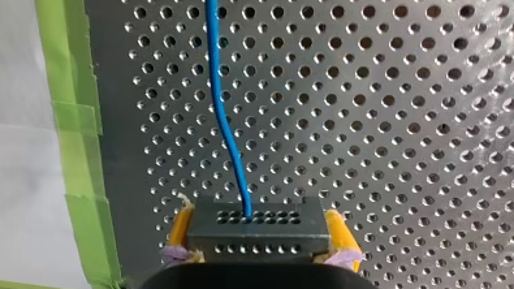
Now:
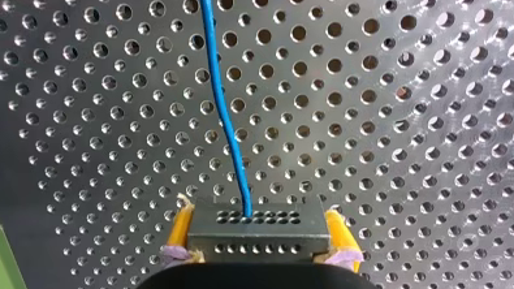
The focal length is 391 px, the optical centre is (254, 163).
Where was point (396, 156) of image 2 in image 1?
[457, 180]
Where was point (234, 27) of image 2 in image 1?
[338, 62]
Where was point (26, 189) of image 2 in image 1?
[137, 173]
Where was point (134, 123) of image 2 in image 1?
[238, 129]
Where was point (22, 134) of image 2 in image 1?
[143, 128]
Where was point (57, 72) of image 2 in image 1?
[183, 82]
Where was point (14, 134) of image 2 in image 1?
[137, 128]
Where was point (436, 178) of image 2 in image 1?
[489, 203]
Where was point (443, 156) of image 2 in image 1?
[498, 185]
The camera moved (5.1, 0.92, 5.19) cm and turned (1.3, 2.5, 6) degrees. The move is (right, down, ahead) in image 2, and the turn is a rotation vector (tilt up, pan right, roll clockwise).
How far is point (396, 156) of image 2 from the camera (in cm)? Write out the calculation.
Same point in image 1: (457, 180)
Lens distortion: small
Without the rotation = (457, 180) rotated by (-1.3, -2.5, -6) degrees = (437, 168)
Parallax in x = 437 − 396 = 41 px
Pixels from centre = 437 − 254 = 183 px
Depth = (focal length × move right − pixels from centre × move ahead) / parallax = (391 × 5.1 − 183 × 5.19) / 41 = (1994.1 − 949.77) / 41 = 1044.33 / 41 = 25.5 cm
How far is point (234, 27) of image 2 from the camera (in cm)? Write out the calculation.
Same point in image 1: (338, 62)
Lens distortion: small
Without the rotation = (338, 62) rotated by (-1.3, -2.5, -6) degrees = (310, 65)
Parallax in x = 310 − 234 = 76 px
Pixels from centre = 310 − 254 = 56 px
Depth = (focal length × move right − pixels from centre × move ahead) / parallax = (391 × 5.1 − 56 × 5.19) / 76 = (1994.1 − 290.64) / 76 = 1703.46 / 76 = 22.4 cm
